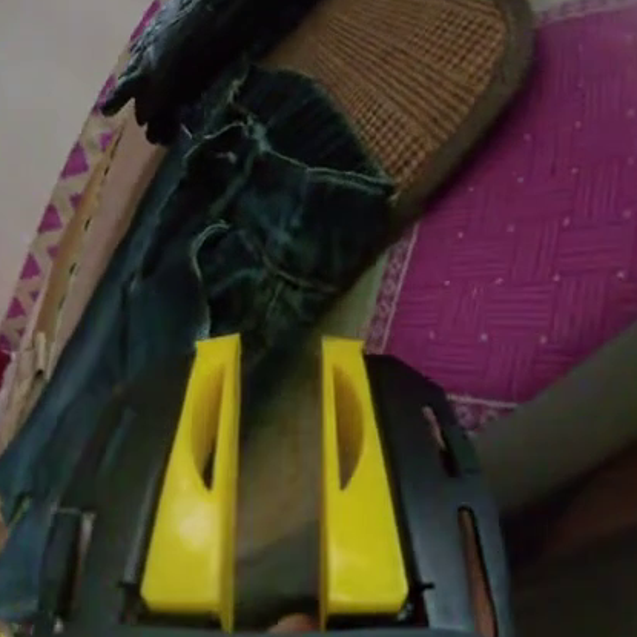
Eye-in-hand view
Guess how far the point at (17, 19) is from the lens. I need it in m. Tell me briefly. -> Depth: 1.576 m.
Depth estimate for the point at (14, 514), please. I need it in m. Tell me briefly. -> Estimated at 0.786 m.
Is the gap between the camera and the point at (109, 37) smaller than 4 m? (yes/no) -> Yes
